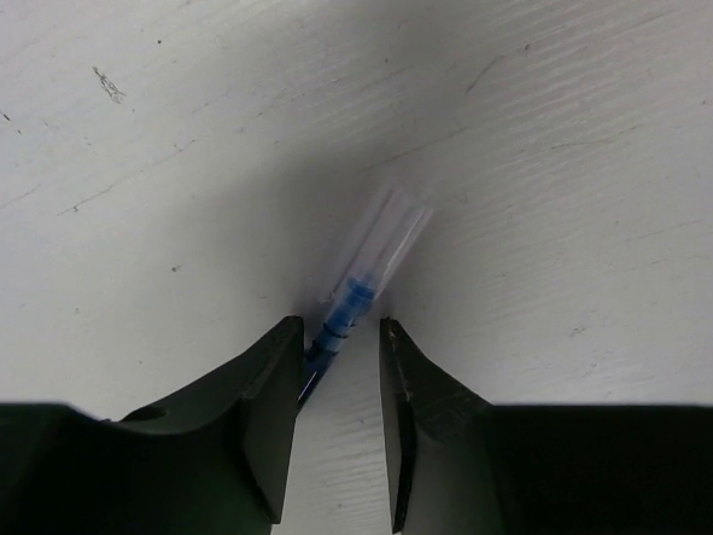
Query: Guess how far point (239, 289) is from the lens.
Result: 14.6 cm
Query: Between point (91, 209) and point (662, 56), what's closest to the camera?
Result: point (662, 56)
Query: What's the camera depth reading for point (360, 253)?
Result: 13.6 cm
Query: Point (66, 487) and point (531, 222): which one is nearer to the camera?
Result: point (66, 487)
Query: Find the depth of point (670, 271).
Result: 13.2 cm
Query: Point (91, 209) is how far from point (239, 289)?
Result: 4.7 cm
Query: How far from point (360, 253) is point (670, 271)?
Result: 8.8 cm
